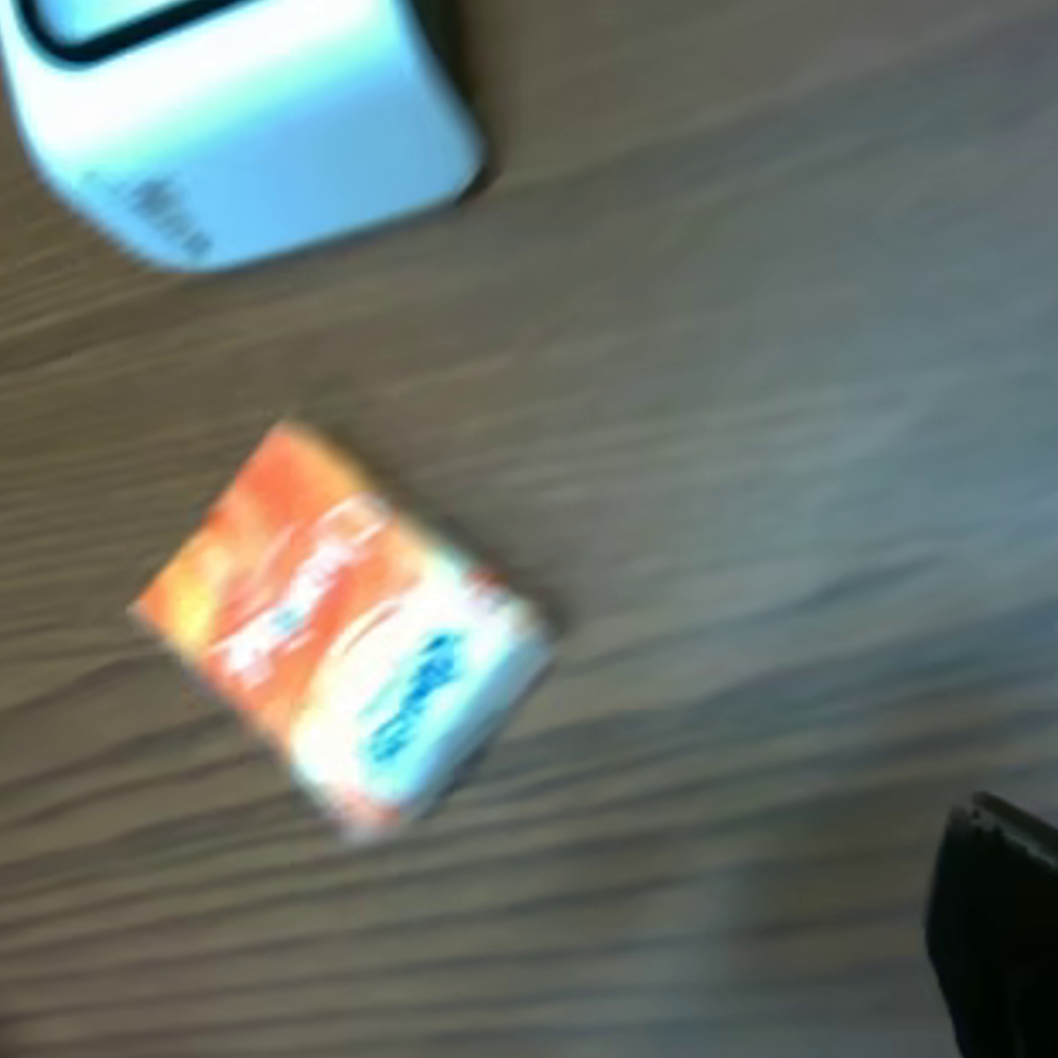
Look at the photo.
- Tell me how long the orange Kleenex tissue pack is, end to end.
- 7.2 centimeters
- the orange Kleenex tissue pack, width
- 5.0 centimeters
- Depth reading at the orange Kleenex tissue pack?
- 21.5 centimeters
